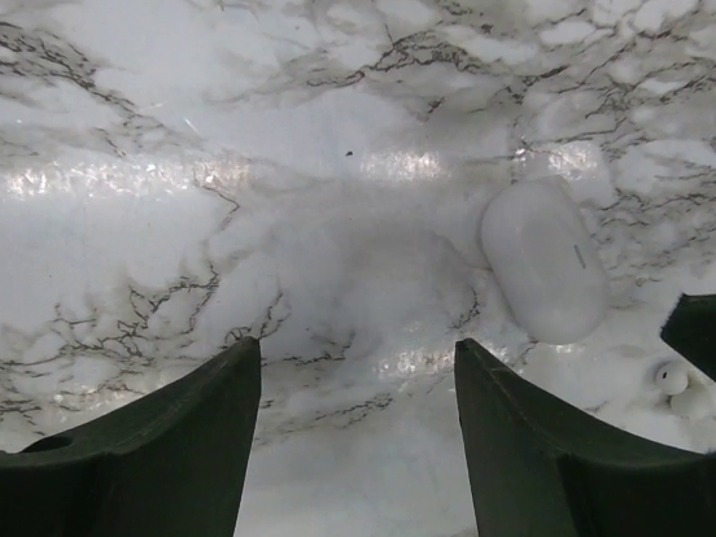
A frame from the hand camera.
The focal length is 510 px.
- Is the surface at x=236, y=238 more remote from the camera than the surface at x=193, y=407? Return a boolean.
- True
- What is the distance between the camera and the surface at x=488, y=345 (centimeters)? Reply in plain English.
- The surface at x=488, y=345 has a depth from the camera of 20.9 cm.
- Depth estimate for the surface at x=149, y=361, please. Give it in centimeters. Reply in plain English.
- The z-distance from the camera to the surface at x=149, y=361 is 18.6 cm.
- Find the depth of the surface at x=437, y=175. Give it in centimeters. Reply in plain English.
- The surface at x=437, y=175 is at a depth of 19.8 cm.
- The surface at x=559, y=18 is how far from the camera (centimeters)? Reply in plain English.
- Looking through the camera, the surface at x=559, y=18 is about 20.1 cm away.
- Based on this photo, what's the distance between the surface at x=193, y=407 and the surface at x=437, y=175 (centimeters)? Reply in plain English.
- Going straight from the surface at x=193, y=407 to the surface at x=437, y=175 covers 13.6 cm.
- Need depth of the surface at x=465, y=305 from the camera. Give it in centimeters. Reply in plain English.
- The camera sees the surface at x=465, y=305 at a depth of 20.6 cm.
